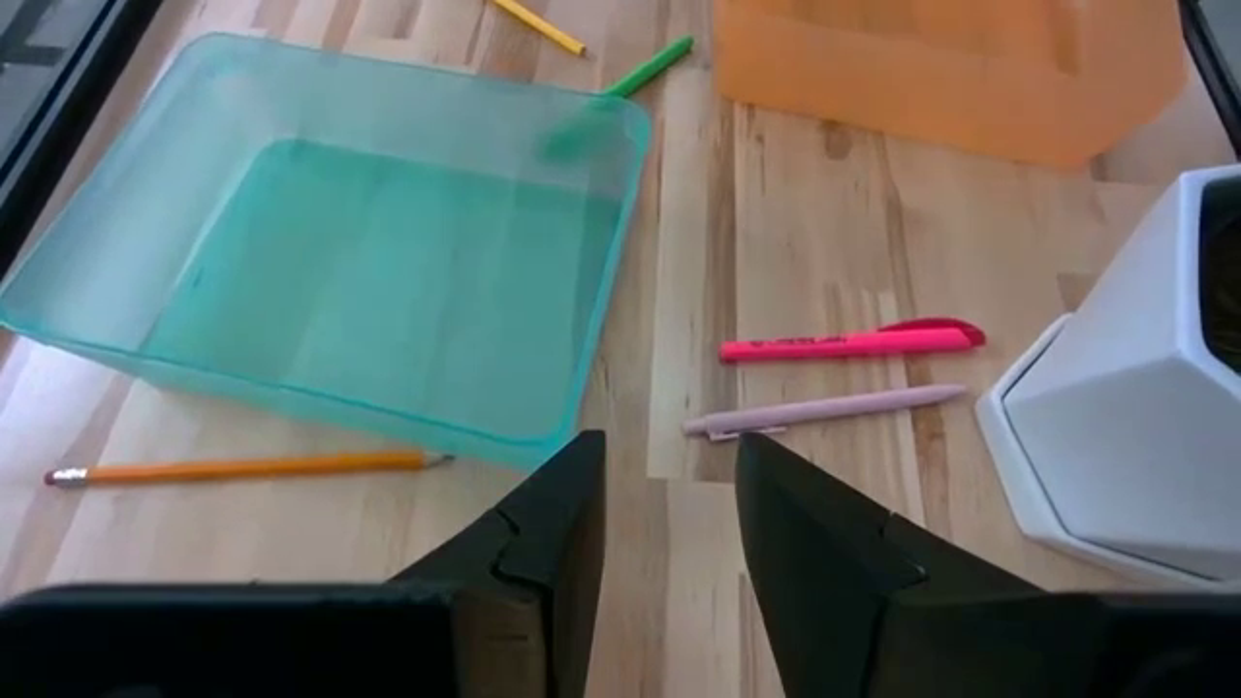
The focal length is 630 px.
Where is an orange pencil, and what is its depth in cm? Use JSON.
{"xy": [299, 466], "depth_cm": 30.1}
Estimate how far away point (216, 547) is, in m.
0.287
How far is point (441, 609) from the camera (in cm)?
3.5
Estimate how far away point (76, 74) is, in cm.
39.9
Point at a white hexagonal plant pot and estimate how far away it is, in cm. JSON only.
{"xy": [1110, 413], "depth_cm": 21.9}
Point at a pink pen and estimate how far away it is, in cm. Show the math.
Location: (923, 336)
Edge pixels: (721, 348), (981, 332)
Size in the image = sqrt((981 - 721)^2 + (348 - 332)^2) = 260 px
Actual size: about 13.5 cm
Distance from the camera = focal length * actual size / size in the image = 630 * 13.5 / 260 = 32.7 cm
